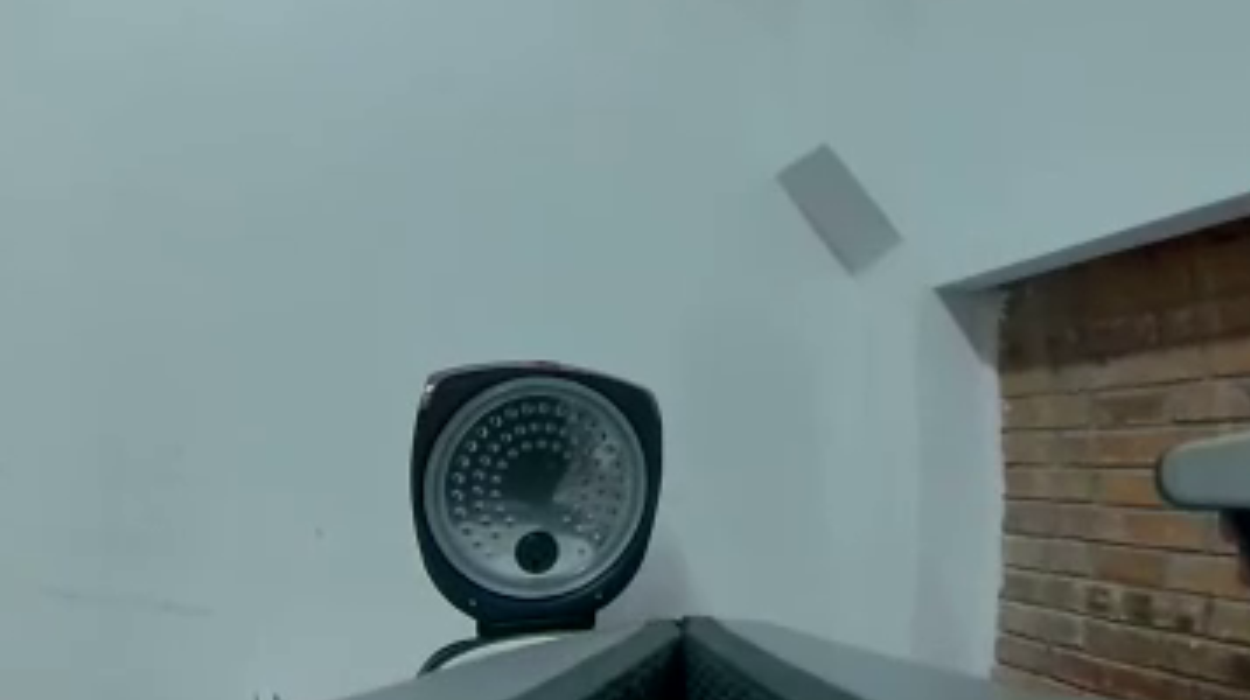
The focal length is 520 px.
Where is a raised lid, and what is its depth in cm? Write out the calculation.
Position in the image: (537, 491)
Opposite edges: (411, 502), (656, 502)
Span in the image = 656 - 411 = 245 px
Real span ≈ 25.4 cm
Depth = focal length × real span / span in the image = 520 × 25.4 / 245 = 53.9 cm
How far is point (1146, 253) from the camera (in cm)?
62.2
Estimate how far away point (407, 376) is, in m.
0.64
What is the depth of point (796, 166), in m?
0.86
